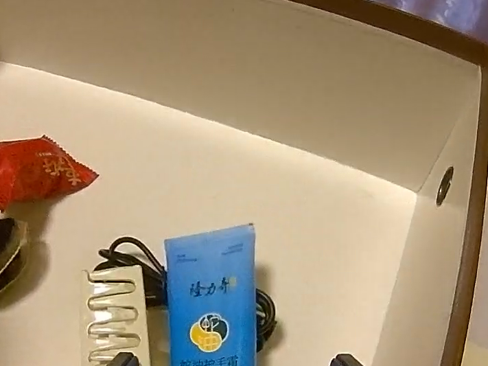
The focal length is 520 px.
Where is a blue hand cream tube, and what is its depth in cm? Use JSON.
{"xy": [210, 270], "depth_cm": 23.6}
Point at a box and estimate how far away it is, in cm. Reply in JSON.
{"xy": [222, 93], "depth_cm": 30.3}
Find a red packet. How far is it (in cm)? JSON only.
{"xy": [31, 167], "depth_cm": 26.7}
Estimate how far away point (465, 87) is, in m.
0.23
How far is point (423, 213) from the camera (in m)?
0.27
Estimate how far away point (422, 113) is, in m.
0.25
